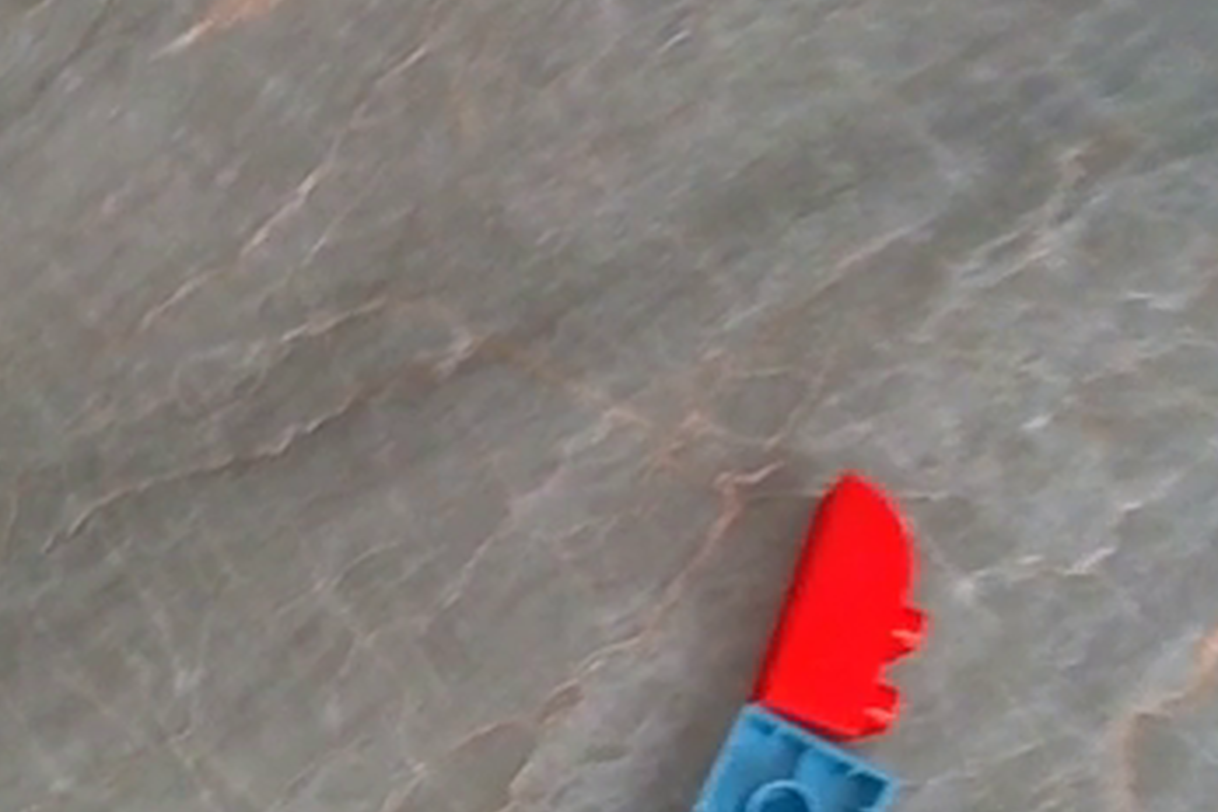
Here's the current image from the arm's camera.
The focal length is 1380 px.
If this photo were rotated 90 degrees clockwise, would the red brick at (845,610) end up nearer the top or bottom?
bottom
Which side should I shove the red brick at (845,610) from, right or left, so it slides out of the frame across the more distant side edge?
right
